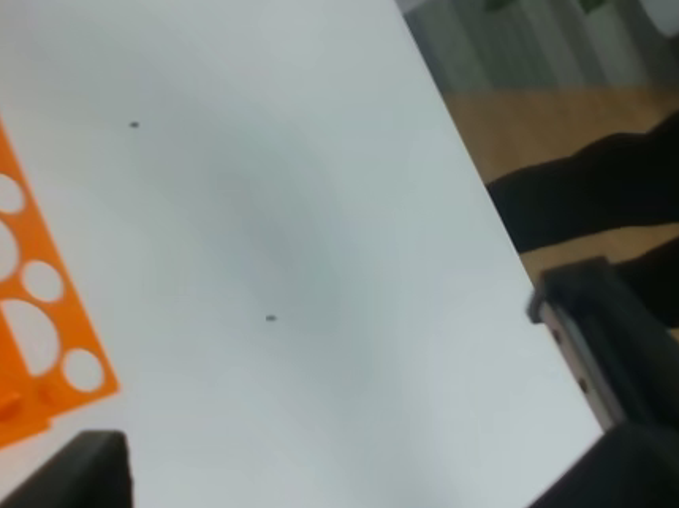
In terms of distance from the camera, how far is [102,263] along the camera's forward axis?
0.45 m

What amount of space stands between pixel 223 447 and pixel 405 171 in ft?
0.97

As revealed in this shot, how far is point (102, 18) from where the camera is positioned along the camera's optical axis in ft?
1.72

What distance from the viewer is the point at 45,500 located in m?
0.10

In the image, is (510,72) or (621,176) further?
(510,72)

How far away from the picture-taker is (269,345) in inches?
20.27

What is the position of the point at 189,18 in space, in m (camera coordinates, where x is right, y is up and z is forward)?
(-0.090, 0.141, 0.579)

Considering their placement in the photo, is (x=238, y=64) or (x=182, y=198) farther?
(x=238, y=64)

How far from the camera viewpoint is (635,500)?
0.379 feet

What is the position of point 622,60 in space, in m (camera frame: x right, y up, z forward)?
(1.038, 0.708, 3.533)

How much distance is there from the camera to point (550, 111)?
282.7 cm

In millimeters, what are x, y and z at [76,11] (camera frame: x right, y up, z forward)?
(-138, 127, 510)

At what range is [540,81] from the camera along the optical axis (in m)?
2.86

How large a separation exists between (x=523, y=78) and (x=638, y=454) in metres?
2.76

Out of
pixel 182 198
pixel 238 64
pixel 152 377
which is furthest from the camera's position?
pixel 238 64

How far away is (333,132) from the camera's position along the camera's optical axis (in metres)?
0.65

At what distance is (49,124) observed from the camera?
0.47 metres

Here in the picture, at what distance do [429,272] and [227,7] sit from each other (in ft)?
0.73

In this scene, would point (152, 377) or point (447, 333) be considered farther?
point (447, 333)

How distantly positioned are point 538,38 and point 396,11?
2.31 m

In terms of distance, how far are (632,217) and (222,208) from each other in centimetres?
106.7

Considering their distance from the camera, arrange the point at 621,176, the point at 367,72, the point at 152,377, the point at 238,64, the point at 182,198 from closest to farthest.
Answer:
the point at 152,377, the point at 182,198, the point at 238,64, the point at 367,72, the point at 621,176

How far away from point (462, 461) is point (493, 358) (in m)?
0.10
